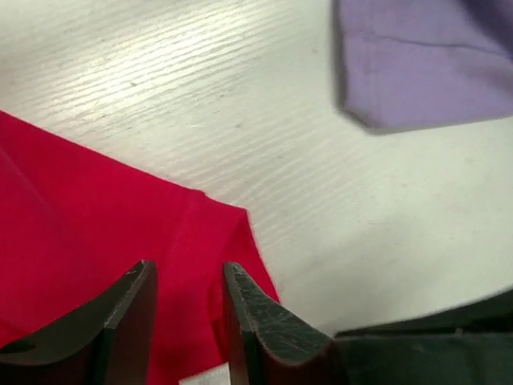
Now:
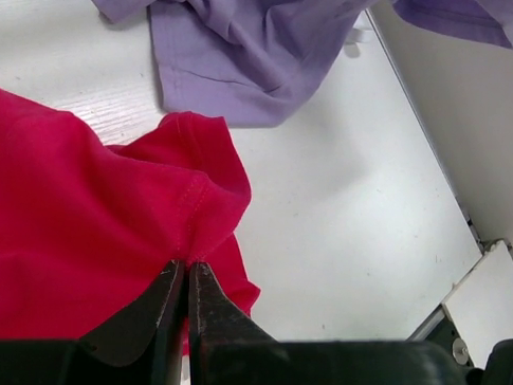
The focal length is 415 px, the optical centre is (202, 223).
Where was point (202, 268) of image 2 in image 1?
on the gripper
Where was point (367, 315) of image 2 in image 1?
out of view
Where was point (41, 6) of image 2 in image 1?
out of view
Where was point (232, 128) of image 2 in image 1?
[442, 129]
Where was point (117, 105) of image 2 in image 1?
[275, 108]
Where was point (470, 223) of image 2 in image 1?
out of view
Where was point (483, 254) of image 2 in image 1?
out of view
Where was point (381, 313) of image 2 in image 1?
out of view
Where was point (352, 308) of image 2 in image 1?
out of view
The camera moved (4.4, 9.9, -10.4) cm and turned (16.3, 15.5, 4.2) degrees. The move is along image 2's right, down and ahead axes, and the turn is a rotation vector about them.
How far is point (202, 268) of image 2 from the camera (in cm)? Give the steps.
Match in image 1: it moves with the camera, so can't triangulate
Estimated depth ≈ 13.6 cm
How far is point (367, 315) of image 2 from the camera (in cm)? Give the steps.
Match in image 1: out of view, so can't triangulate
Estimated depth ≈ 42.4 cm
